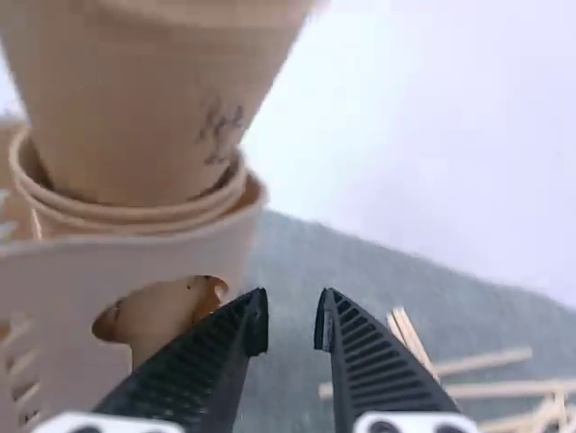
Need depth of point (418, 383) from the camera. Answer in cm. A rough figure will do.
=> Roughly 9cm
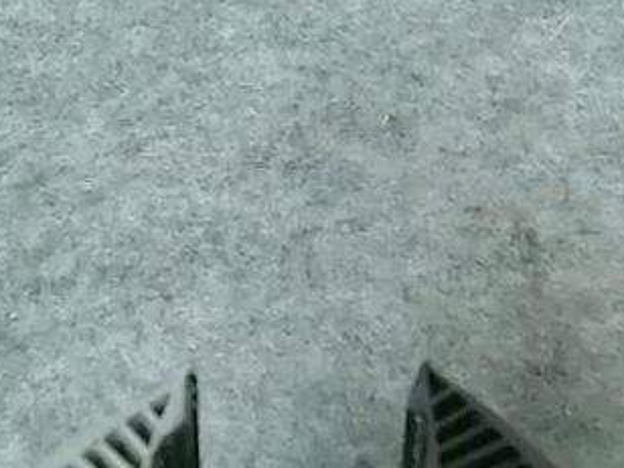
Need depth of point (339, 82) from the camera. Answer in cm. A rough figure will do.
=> Roughly 22cm
